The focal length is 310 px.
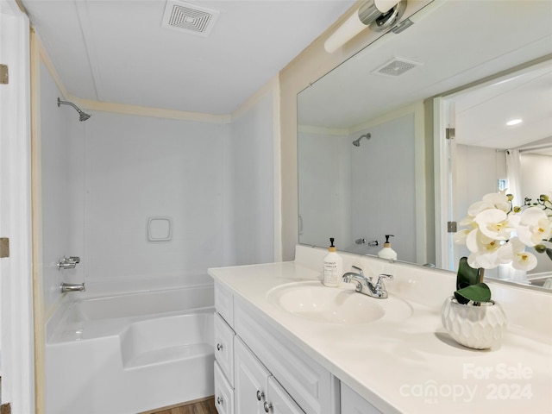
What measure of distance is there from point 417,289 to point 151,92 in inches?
92.4

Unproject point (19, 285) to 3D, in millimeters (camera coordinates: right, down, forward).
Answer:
(-1233, 379, 1499)

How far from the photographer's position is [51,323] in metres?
1.84

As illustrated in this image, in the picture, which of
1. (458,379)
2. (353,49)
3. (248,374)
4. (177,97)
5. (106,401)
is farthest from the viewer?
(177,97)

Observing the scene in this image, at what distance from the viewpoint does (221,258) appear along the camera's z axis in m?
3.14

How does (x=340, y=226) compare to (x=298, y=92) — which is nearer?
(x=340, y=226)

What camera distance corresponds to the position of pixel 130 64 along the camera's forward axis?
197cm

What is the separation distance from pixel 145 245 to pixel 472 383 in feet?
9.02

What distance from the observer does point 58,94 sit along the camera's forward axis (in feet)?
6.98

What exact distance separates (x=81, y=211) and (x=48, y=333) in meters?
1.14

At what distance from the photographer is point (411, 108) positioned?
3.92ft

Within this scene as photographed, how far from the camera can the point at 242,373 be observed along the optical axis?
1246 millimetres

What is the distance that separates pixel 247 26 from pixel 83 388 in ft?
7.19

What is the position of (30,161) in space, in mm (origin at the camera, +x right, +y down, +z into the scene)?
(-1223, -226, 1555)

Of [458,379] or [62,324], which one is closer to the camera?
[458,379]

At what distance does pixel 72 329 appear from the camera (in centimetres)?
196

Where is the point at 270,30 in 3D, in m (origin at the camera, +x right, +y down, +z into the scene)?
(-0.03, -0.91, 1.61)

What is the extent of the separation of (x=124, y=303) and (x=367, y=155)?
2352 mm

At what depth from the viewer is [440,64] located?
3.49 feet

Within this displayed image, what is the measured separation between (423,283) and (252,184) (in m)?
1.77

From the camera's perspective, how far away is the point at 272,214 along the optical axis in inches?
89.4

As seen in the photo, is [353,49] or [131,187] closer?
[353,49]

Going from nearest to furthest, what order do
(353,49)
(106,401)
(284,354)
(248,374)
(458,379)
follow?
(458,379)
(284,354)
(248,374)
(353,49)
(106,401)
